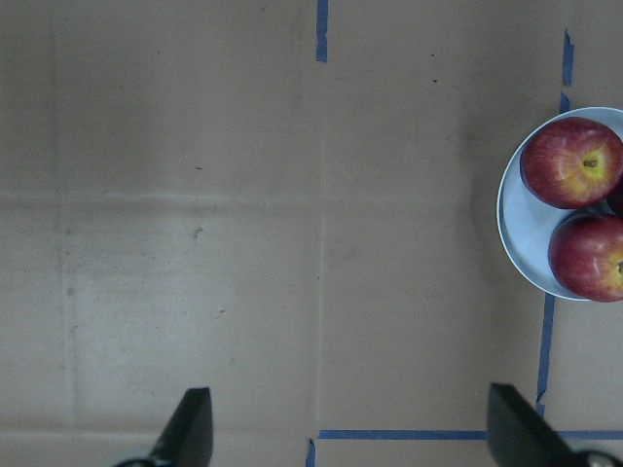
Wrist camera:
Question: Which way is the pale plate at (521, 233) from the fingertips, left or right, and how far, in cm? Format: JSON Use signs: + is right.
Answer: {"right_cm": 18.9}

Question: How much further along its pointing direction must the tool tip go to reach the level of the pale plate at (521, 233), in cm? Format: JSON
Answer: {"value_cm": 28.2}

